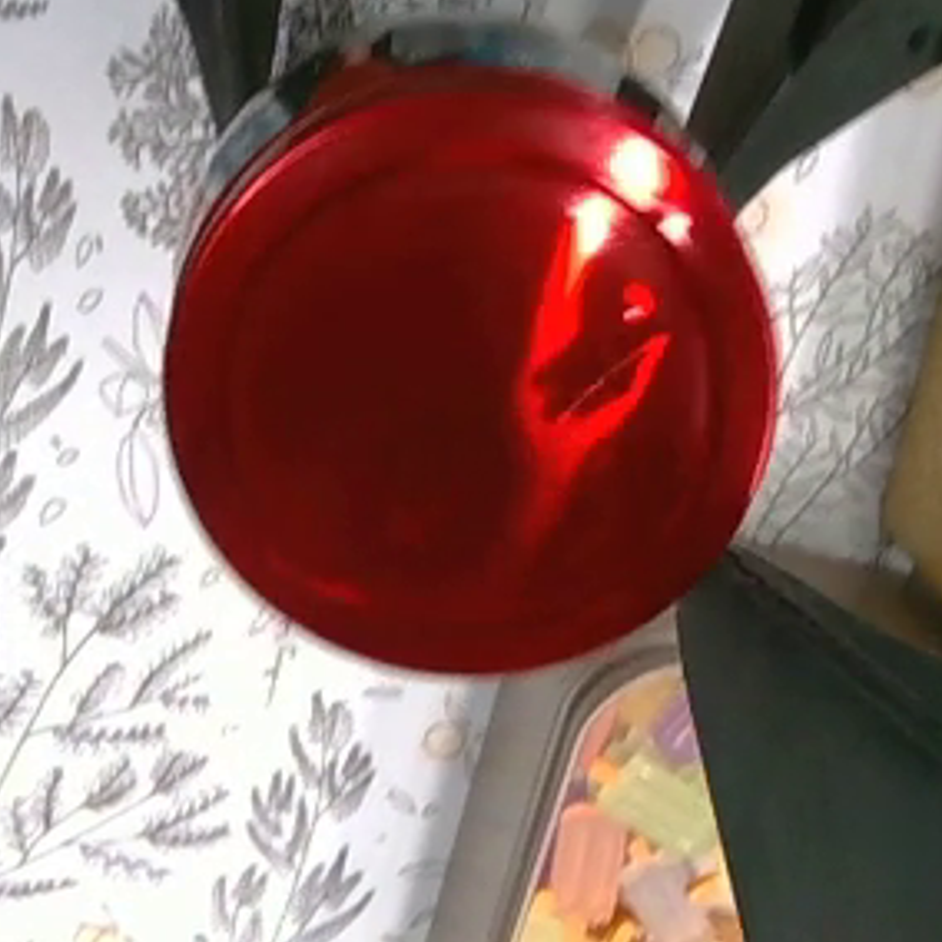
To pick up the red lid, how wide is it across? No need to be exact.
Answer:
Around 6 cm across.
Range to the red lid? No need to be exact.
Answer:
Depth: 13 cm.
